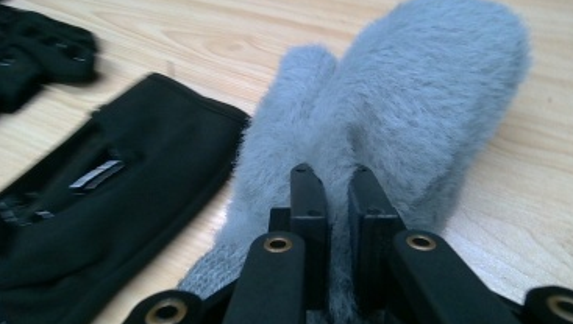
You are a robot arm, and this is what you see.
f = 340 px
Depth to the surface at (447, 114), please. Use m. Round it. about 0.10 m
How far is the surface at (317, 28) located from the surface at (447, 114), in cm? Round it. about 16 cm
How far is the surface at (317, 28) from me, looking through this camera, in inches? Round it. about 9 in
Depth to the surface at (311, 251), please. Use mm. about 75 mm
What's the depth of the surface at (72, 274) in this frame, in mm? about 146 mm
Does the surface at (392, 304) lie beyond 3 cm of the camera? yes
